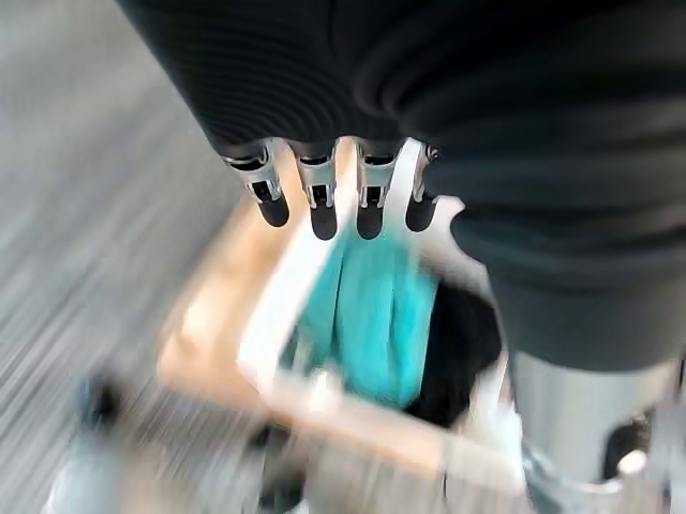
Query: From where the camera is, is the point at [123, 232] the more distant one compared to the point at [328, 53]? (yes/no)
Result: yes
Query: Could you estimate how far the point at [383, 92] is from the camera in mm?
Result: It's about 63mm away.
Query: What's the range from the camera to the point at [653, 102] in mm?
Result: Estimated at 44mm.
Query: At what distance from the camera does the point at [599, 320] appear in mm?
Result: The point at [599, 320] sits about 61mm away.
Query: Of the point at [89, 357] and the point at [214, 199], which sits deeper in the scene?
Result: The point at [214, 199] is deeper.
